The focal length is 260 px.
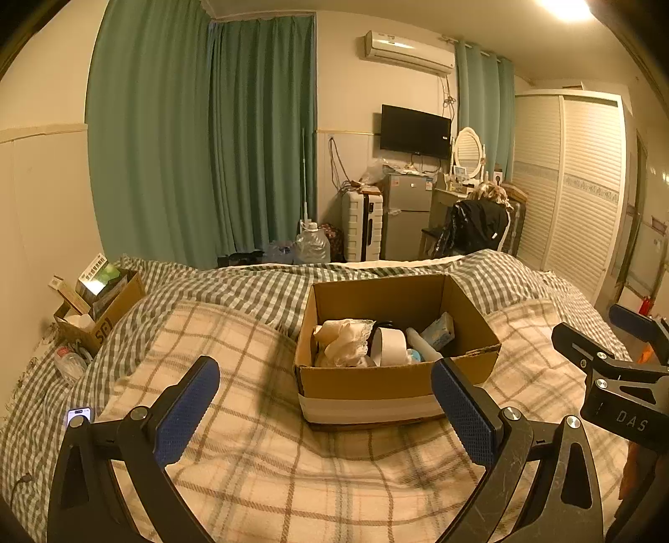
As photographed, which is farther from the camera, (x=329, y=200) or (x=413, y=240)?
(x=329, y=200)

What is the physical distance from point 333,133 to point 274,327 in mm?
2095

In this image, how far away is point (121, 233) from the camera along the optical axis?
787 millimetres

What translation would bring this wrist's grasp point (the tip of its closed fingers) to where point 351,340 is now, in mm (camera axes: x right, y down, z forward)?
(29, 25, 146)

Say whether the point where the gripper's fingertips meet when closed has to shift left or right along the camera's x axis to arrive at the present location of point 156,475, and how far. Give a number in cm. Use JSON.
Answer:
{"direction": "left", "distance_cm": 4.2}

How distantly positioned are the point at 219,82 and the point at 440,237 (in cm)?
217.2

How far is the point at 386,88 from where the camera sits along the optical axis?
5.810ft

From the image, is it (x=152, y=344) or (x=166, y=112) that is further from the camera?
(x=166, y=112)

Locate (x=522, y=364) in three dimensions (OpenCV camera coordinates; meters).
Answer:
(0.270, 0.108, 0.263)

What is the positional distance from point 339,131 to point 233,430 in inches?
90.39

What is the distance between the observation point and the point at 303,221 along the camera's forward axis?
229.6cm

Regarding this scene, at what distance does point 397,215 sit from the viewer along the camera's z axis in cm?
194.6

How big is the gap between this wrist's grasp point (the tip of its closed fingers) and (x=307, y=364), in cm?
15.7

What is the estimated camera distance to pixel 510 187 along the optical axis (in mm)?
1963

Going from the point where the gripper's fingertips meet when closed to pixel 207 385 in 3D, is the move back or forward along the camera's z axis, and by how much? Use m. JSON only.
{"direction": "back", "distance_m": 0.038}

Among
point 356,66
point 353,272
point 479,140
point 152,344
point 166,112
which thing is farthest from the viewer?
point 479,140

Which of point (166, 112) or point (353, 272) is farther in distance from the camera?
point (166, 112)

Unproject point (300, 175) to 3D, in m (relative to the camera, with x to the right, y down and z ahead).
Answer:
(-0.214, -0.988, 2.158)

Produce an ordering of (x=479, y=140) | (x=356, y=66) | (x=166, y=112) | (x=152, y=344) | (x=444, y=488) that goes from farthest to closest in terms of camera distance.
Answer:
(x=479, y=140) → (x=356, y=66) → (x=166, y=112) → (x=152, y=344) → (x=444, y=488)

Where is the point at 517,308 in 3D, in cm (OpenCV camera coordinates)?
(33.5, 3.9, 35.6)

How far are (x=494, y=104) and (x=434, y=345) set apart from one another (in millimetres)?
2983

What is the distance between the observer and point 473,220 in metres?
1.268

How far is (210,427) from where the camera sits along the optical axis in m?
0.200

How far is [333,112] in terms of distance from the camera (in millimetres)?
1871

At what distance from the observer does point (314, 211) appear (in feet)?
7.460

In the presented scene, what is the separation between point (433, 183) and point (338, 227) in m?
1.026

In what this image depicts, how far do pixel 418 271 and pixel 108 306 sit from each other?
26.67 inches
